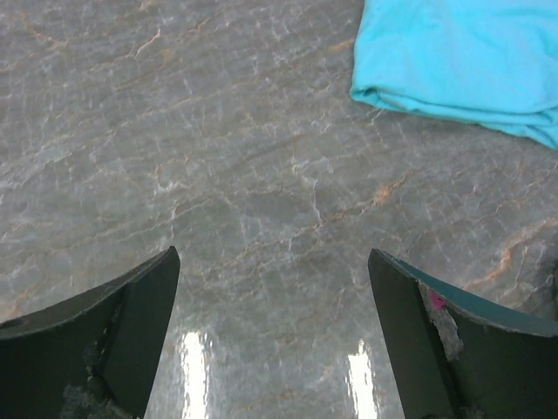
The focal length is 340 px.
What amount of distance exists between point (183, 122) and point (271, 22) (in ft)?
0.50

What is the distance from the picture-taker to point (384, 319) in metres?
0.13

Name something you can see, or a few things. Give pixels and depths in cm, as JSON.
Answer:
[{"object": "desk", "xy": [261, 175], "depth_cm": 32.7}, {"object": "folded t-shirt", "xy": [471, 52], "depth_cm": 31.8}]

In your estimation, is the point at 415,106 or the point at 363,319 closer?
the point at 363,319

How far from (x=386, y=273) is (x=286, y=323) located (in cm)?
17.7

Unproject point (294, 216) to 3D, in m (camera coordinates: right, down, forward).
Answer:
(0.015, 0.006, 0.312)

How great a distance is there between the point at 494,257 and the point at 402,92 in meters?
0.16

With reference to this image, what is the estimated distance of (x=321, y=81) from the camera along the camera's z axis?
349mm

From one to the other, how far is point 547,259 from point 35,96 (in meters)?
0.54

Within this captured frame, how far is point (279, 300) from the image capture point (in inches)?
11.50

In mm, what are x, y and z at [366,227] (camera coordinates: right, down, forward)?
(79, 15, 302)

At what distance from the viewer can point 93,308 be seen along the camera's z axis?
8.5 cm

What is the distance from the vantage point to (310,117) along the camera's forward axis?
339 millimetres

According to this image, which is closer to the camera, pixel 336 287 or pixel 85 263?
pixel 336 287

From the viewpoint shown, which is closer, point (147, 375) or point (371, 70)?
point (147, 375)

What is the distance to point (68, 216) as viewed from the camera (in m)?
0.34

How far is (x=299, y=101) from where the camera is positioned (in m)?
0.34

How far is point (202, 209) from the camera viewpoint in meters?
0.32
